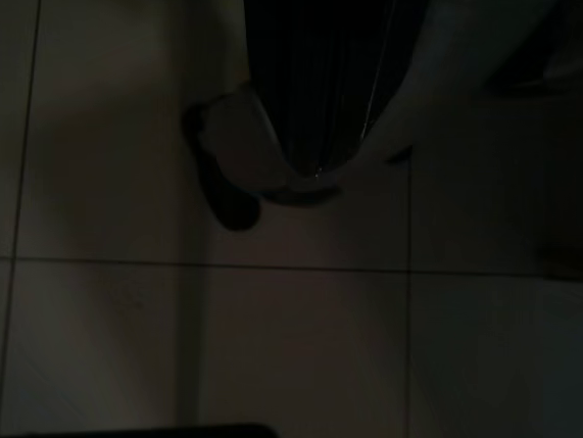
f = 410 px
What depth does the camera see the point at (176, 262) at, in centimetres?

Its depth is about 57.1 centimetres.

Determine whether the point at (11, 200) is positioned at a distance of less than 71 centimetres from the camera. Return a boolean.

true

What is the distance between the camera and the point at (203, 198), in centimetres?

Maybe 58.2 centimetres.

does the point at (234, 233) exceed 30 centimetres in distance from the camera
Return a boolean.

true

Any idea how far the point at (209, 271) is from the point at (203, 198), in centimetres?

Somewhere around 10.5 centimetres.

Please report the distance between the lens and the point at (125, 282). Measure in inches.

21.9 inches from the camera.

